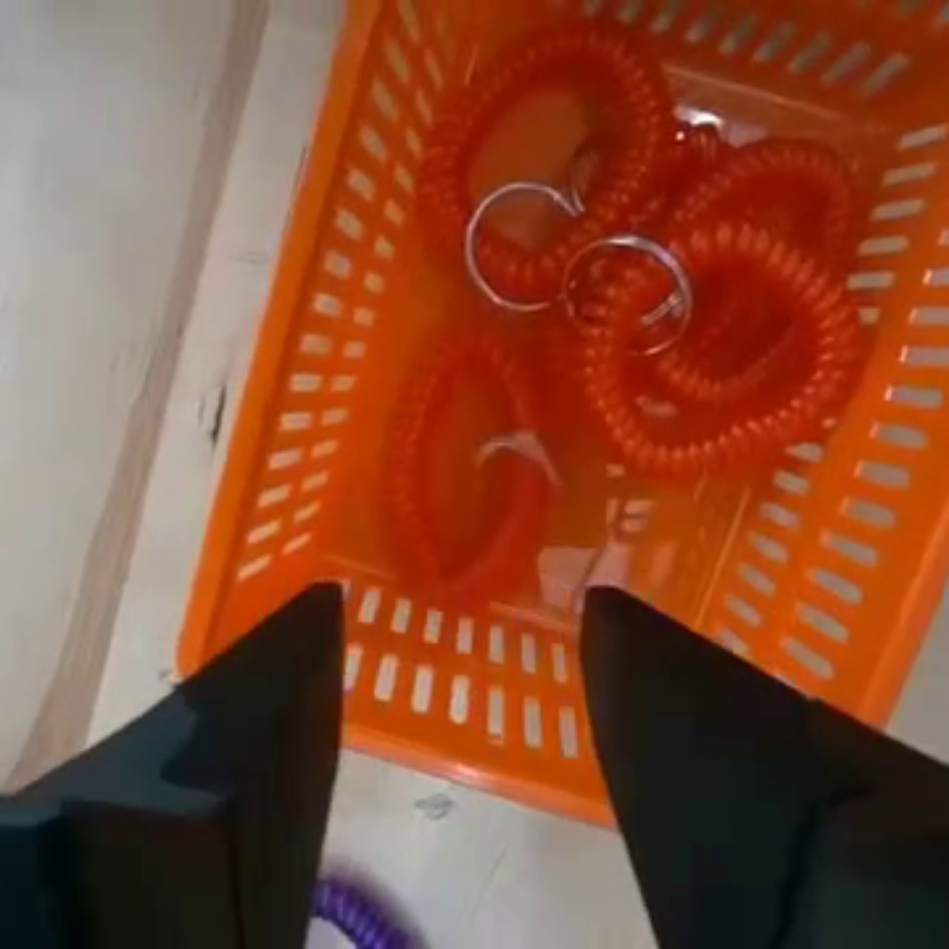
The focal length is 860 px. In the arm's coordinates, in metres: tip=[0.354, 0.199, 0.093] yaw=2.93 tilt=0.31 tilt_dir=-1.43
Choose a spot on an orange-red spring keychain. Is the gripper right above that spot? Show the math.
Orange-red spring keychain: pixel (475, 575)
Going straight down, the gripper lands at: (490, 548)
Error right in the picture ≈ -0.003 m
Error up in the picture ≈ -0.007 m
Picture right, in the arm's axes = (cos(yaw), sin(yaw)) = (cos(2.93), sin(2.93)) = (-0.978, 0.210)
Picture up, in the arm's axes = (-sin(yaw), cos(yaw)) = (-0.210, -0.978)
Move = error right × picture right + error up × picture up = -0.003 × (-0.978, 0.210) + (-0.007) × (-0.210, -0.978) = (0.004, 0.006) m
Target = tip + move = (0.354, 0.199) + (0.004, 0.006) = (0.358, 0.205) m
Distance to move = √(0.004² + 0.006²) = 0.007 m
Lined up (within 0.02 m)? 0.007 < 0.02, so yes
